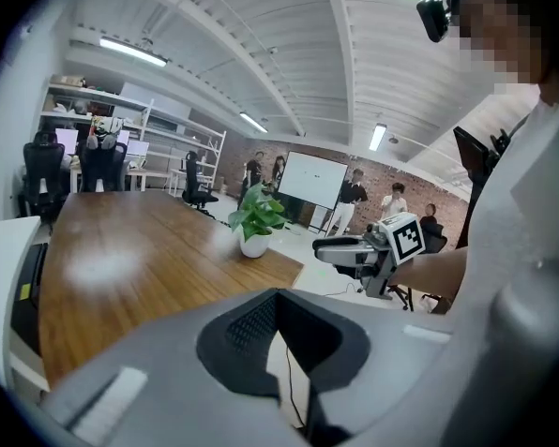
Based on this photo, what's the distance between pixel (x=324, y=131) and pixel (x=157, y=291)? Report lengths in m.
4.59 metres.
Which of these two is further from the camera: pixel (x=151, y=168), pixel (x=378, y=304)?
Pixel (x=151, y=168).
Need the closer of pixel (x=157, y=291) and pixel (x=241, y=127) to the camera.
Pixel (x=157, y=291).
